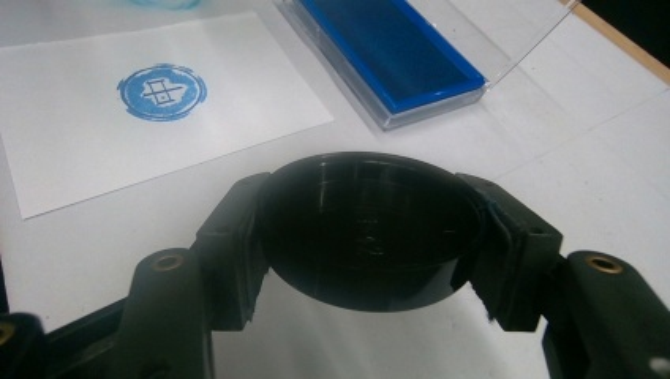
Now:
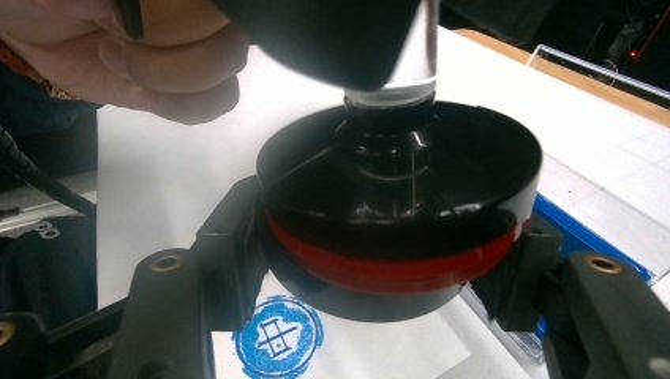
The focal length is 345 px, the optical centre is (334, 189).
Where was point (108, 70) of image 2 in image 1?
out of view
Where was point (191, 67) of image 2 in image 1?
out of view
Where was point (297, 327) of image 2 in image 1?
[183, 87]
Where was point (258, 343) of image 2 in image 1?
[143, 94]
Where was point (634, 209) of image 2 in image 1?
[499, 48]
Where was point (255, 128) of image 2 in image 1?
out of view
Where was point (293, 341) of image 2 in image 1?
[177, 96]
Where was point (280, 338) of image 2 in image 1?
[165, 93]
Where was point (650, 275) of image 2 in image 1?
[484, 78]
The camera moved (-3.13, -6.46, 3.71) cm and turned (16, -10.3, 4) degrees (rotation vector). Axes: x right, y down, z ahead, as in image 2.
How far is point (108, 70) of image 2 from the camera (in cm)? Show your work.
Same point in image 1: out of view, so can't triangulate
Depth ~ 13.1 cm
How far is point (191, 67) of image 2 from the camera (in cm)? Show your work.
Same point in image 1: out of view, so can't triangulate
Depth ~ 11.5 cm
